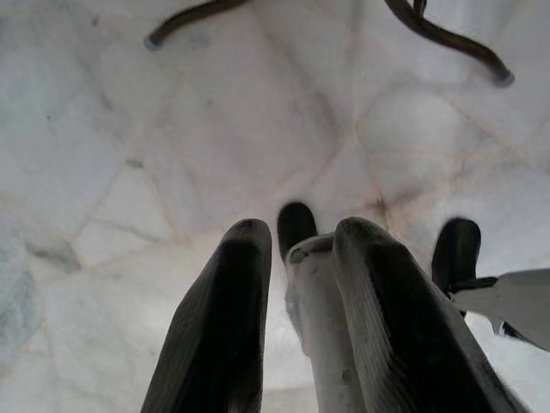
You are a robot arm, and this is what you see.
> Depth to pixel (120, 120), please. Report lengths in mm.
638 millimetres.
> is pixel (14, 288) closer than 1000 millimetres to the camera
Return a boolean.
True
> what depth is pixel (24, 363) at
Report lengths in mm.
671 millimetres.
> I need to know which of pixel (398, 261) and pixel (160, 242) is farther from the camera.
Pixel (160, 242).
> How far into the scene is pixel (264, 138), counting from the camera? Report lengths in mm.
625 millimetres.
> Need depth of pixel (54, 114) from the camera. Report lengths in mm.
647 millimetres.
> What distance is there between pixel (24, 363) and pixel (14, 288)? Report lengths in mm.
146 millimetres.
